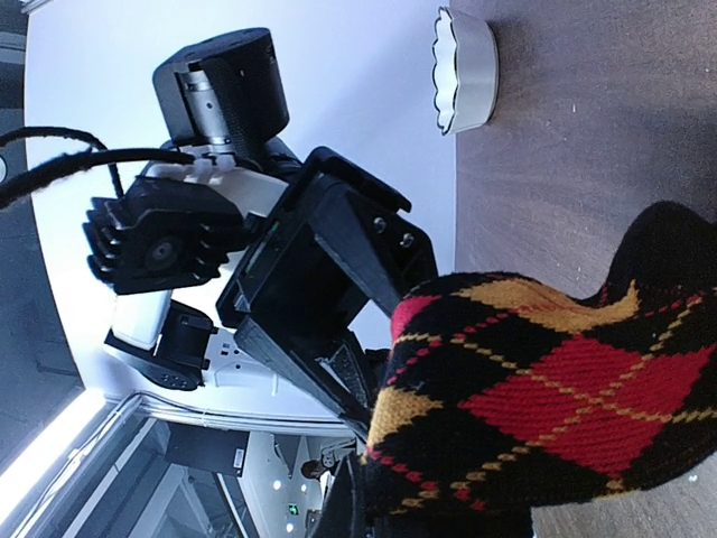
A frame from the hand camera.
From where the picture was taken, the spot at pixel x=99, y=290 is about 70.7 cm away.
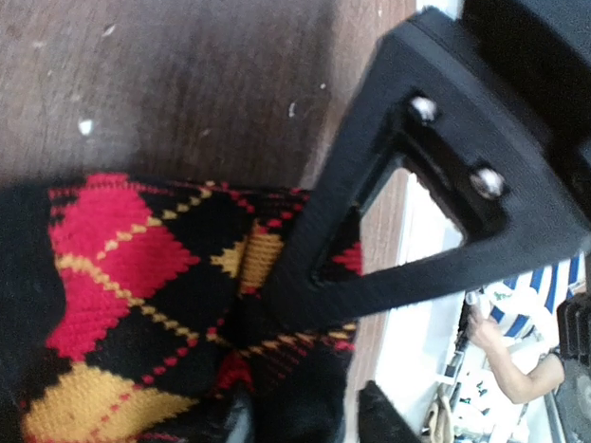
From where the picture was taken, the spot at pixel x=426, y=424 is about 50.1 cm away.
